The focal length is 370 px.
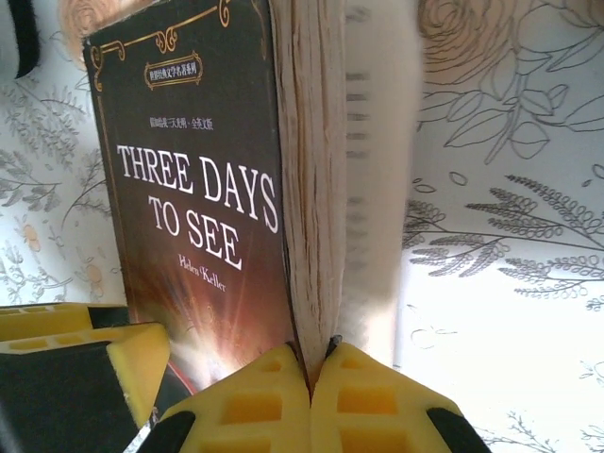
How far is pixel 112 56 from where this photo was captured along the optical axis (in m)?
0.137

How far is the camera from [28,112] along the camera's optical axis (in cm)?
19.3

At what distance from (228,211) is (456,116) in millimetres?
71

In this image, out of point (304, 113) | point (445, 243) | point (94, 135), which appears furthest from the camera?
point (94, 135)

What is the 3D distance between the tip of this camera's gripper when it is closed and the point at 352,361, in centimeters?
1.7

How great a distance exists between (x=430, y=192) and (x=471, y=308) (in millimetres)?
40

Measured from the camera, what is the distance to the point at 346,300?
0.131 metres

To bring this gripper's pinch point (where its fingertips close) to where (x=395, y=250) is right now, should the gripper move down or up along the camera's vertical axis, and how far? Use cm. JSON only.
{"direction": "up", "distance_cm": 2.7}

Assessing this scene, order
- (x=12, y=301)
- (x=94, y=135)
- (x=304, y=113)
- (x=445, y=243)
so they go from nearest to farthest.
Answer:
(x=304, y=113) < (x=445, y=243) < (x=94, y=135) < (x=12, y=301)

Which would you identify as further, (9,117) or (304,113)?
(9,117)

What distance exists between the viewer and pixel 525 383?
0.388ft

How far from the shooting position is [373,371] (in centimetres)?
7.5

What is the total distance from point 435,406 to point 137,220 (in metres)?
0.138

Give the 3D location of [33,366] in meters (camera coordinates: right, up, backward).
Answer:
(-0.082, -0.043, -0.110)

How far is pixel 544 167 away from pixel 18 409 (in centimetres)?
16.6

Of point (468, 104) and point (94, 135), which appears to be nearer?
point (468, 104)

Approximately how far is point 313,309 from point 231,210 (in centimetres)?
3.7

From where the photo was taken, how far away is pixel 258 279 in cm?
10.2

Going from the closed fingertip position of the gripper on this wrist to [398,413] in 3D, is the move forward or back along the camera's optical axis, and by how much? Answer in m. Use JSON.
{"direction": "back", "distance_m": 0.031}

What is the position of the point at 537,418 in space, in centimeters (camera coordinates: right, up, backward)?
(7.6, -6.3, -11.9)

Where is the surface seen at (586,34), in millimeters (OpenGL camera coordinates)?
(69, 47, -89)

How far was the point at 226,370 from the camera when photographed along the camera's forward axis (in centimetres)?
13.5

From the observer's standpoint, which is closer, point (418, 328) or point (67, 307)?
point (418, 328)

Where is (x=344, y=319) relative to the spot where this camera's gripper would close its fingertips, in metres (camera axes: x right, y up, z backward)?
(0.013, 0.002, -0.039)

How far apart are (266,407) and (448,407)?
0.034 m

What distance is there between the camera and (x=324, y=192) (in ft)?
0.295

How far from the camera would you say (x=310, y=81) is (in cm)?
8.4
